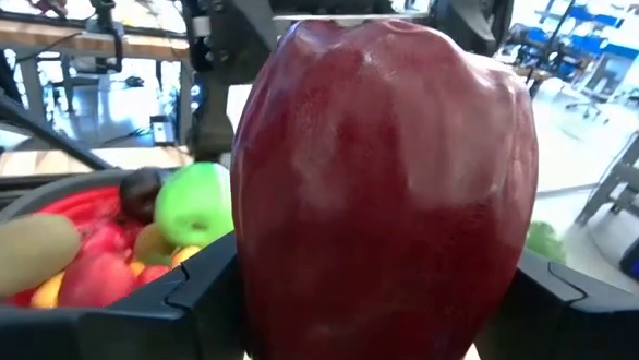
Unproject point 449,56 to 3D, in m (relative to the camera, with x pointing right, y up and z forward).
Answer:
(0.023, 0.022, 0.061)

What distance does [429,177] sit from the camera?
0.196 ft

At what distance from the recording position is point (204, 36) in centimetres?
18.9

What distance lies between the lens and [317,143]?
60 millimetres

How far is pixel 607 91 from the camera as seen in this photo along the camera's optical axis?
4.318 metres

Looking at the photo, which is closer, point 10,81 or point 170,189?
point 170,189

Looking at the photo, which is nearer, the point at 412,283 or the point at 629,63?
the point at 412,283

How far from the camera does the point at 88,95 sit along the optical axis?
8.678 feet

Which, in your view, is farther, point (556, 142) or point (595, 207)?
point (556, 142)

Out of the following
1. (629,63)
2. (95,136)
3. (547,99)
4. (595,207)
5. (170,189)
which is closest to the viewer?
(170,189)

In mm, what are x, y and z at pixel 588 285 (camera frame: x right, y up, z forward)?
(51, -20, 66)

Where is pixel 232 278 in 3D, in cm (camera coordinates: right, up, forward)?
(-1.8, -2.1, 7.6)

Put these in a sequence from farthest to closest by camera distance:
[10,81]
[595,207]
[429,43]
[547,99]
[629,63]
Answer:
[547,99]
[629,63]
[595,207]
[10,81]
[429,43]

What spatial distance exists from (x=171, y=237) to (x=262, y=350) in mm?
248

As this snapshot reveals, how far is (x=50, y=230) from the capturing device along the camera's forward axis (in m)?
0.267

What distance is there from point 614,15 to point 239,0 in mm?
5512

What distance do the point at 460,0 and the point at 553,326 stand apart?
0.528 feet

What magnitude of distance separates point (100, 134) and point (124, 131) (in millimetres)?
139

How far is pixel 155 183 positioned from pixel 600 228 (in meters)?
3.320

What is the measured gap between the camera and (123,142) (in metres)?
2.244

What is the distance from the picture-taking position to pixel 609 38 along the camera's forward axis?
13.546 feet

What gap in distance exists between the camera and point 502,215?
62mm
